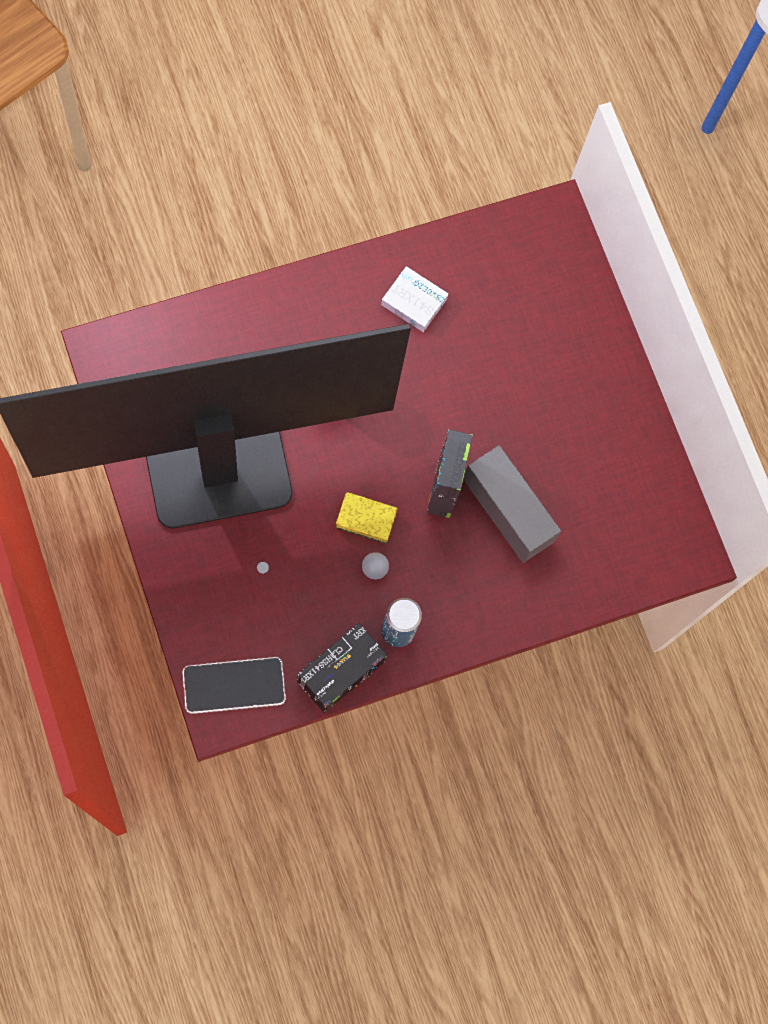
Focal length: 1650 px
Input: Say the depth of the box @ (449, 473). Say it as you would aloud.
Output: Two hundred fifty-one centimetres
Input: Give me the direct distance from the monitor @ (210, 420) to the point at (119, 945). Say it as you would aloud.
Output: One hundred eighteen centimetres
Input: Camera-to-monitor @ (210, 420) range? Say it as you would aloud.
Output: Two hundred forty centimetres
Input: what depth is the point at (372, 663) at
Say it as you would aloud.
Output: Two hundred fifty-three centimetres
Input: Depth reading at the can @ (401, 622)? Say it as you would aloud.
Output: Two hundred forty-nine centimetres
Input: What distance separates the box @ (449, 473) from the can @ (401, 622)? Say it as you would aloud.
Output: Twenty-four centimetres
